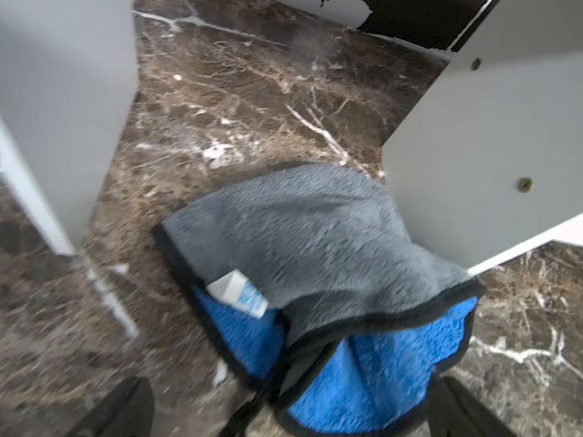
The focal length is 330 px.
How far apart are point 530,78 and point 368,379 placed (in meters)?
0.190

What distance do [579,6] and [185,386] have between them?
281 mm

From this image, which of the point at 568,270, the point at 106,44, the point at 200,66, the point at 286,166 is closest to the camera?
the point at 106,44

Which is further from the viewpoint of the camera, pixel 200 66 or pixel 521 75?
pixel 200 66

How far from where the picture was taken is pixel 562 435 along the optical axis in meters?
0.254

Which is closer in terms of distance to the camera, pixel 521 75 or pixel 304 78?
pixel 521 75

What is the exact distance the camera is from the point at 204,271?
0.670 feet

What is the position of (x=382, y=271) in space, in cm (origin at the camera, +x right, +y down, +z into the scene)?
(4.8, 2.6, 17.5)

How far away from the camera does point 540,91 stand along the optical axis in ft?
0.568

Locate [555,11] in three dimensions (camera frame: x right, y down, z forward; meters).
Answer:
(0.140, -0.103, 0.171)

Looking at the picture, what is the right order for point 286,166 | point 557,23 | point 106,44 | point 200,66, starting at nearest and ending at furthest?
point 557,23 → point 106,44 → point 286,166 → point 200,66

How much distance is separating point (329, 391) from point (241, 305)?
76mm

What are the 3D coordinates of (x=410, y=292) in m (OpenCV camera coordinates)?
(0.060, 0.035, 0.169)

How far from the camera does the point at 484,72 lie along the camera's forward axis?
21.2cm

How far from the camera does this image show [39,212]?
0.158 meters

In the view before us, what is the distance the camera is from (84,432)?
0.069m

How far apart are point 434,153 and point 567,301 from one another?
21.2 centimetres

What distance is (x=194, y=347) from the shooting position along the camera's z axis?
20.3 cm

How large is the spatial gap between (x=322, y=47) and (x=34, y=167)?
0.337 meters

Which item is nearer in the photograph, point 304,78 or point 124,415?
point 124,415

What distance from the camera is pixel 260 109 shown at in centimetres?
30.9

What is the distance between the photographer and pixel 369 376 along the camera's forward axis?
20.8cm

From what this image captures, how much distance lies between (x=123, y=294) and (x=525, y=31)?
0.281 m
